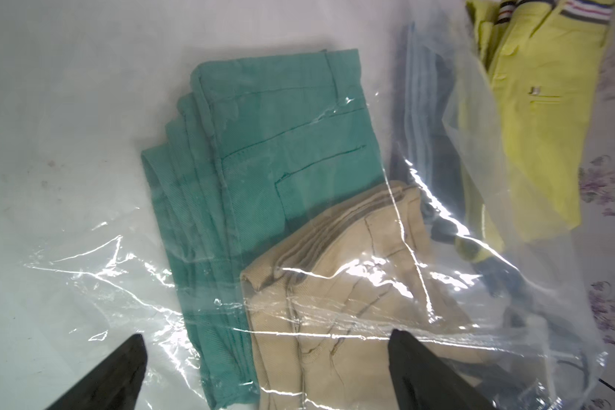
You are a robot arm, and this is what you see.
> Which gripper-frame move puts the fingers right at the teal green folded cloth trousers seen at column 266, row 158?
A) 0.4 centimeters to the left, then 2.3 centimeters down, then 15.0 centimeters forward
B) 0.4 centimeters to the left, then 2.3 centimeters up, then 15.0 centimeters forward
B) 0.4 centimeters to the left, then 2.3 centimeters up, then 15.0 centimeters forward
